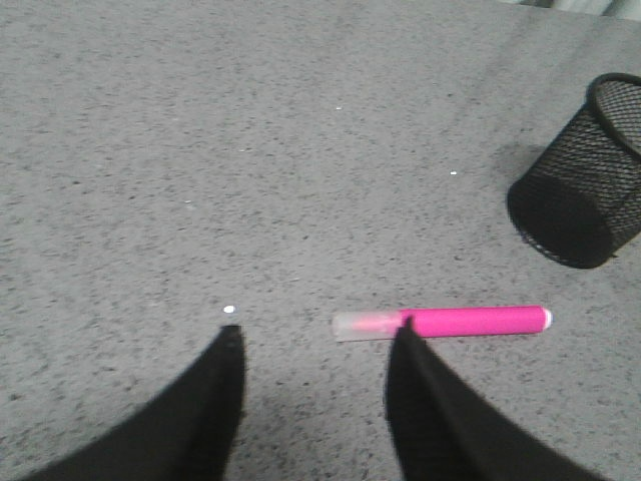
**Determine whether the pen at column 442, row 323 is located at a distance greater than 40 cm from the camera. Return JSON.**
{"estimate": false}

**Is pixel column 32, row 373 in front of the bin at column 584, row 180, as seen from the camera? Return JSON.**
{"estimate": true}

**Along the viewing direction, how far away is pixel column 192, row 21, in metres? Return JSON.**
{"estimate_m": 0.396}

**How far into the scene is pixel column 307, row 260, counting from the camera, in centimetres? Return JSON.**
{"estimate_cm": 28.7}

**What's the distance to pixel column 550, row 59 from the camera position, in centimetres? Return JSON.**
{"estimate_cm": 50.9}

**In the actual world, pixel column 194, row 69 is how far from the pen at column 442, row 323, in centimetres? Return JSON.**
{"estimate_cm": 24.7}

